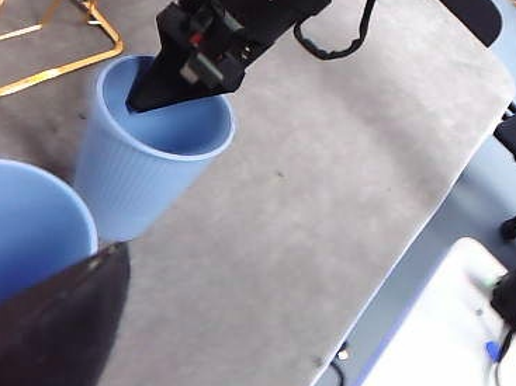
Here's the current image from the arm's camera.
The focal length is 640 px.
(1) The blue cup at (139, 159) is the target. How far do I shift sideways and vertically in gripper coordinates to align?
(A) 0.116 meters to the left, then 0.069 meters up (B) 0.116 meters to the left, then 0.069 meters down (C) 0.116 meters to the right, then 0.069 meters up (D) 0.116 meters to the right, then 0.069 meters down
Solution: B
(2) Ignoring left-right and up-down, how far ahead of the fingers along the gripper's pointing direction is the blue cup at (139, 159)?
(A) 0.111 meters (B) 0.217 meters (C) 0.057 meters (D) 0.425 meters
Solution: B
